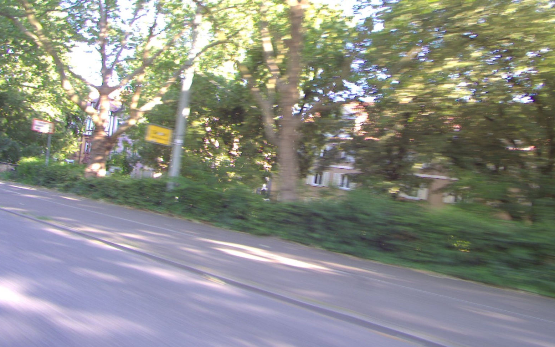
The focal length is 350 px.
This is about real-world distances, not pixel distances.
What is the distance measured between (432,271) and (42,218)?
10.1 metres

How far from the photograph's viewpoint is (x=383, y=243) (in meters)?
9.18

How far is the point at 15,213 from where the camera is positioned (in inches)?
412

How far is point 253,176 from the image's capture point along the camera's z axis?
1327 centimetres

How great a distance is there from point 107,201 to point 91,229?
756 centimetres

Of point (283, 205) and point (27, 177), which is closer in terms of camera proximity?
point (283, 205)

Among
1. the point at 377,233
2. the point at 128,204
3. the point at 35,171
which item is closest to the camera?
the point at 377,233

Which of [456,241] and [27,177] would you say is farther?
[27,177]

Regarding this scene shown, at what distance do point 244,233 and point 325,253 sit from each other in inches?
121

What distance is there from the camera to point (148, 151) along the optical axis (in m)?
25.8

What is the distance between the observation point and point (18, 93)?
2543cm

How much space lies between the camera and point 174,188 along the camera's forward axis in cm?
1334

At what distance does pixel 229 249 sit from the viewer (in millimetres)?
8358

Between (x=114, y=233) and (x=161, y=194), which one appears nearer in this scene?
(x=114, y=233)

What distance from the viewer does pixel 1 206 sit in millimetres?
11595

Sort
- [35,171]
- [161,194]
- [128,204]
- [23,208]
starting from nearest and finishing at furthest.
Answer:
[23,208]
[161,194]
[128,204]
[35,171]

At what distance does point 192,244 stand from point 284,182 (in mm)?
3720

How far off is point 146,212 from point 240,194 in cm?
481

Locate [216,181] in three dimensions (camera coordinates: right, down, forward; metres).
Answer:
(-2.23, 0.31, 13.20)

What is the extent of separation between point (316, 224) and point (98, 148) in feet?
42.9

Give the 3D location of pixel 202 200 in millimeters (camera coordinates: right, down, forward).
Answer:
(-2613, 944, 12546)

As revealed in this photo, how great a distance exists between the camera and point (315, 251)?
920cm

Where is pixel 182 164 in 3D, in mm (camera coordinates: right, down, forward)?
(-3856, -332, 14777)
